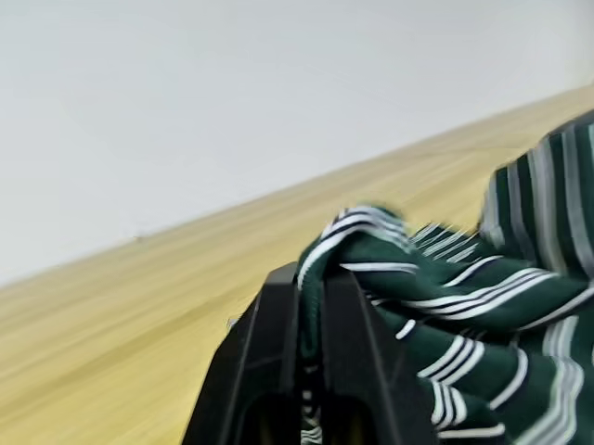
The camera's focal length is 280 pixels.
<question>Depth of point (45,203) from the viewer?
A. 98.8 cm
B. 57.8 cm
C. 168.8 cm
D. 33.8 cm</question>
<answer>B</answer>
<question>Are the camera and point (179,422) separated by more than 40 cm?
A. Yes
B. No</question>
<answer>B</answer>
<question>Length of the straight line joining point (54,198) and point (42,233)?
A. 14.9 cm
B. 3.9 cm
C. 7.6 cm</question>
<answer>C</answer>
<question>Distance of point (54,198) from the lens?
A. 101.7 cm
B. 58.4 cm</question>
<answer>B</answer>
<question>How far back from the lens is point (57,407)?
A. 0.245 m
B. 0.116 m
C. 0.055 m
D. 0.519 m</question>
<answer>A</answer>
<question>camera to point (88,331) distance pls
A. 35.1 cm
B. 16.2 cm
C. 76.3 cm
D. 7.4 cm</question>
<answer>A</answer>
